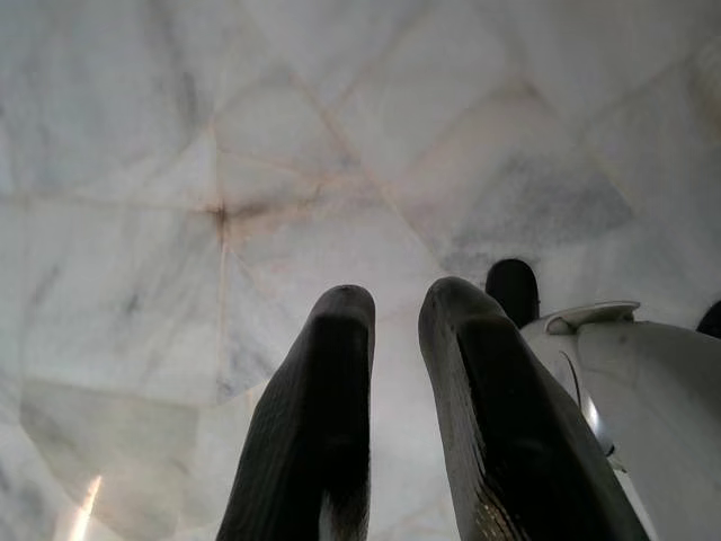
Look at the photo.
1. So how far is the surface at (533, 302) from the floor located at (337, 134)?
Around 14.6 inches.
2. I'd like the distance from the camera to the floor located at (337, 134).
Around 27.0 inches.
3. Compute the depth of the surface at (428, 497) in camera coordinates.
Around 26.7 inches.
4. The surface at (131, 260) is less than 70 inches from camera, true? True or false?
True.
5. Is the surface at (158, 239) farther from the camera than the surface at (533, 302)? True or false?
True.
6. 60 inches: is the surface at (207, 173) farther than that from the camera? True or false?
False.
